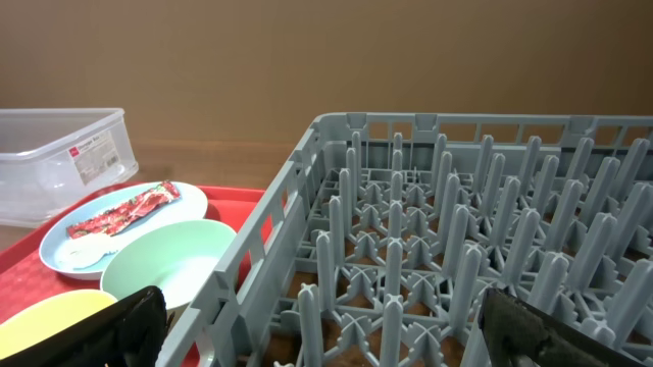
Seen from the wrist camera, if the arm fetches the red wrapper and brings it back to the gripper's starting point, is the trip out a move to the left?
Yes.
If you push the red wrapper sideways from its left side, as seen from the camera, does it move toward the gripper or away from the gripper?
Toward the gripper.
